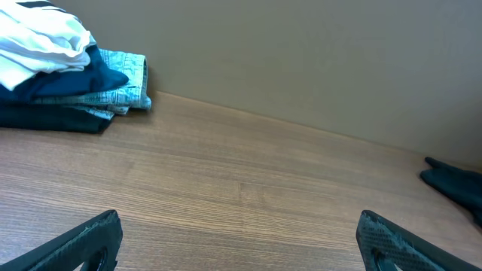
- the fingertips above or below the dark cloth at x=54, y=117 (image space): below
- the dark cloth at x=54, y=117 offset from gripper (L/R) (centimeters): 28.0 left
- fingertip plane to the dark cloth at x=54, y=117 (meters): 0.265
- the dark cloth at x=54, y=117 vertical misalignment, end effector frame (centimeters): 6.2 down
